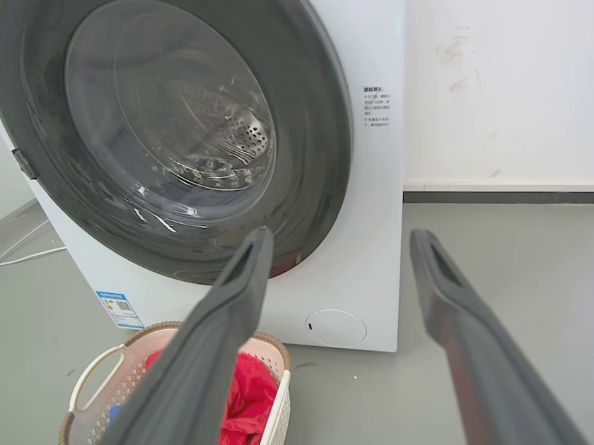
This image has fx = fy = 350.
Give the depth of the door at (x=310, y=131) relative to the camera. 0.385 meters.
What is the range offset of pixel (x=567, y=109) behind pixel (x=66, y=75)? 0.370 meters.
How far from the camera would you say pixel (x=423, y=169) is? 1.036 meters.
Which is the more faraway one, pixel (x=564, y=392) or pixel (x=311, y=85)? Pixel (x=564, y=392).
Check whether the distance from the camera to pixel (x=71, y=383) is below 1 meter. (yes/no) Yes.
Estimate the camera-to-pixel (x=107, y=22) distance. 0.435 meters.
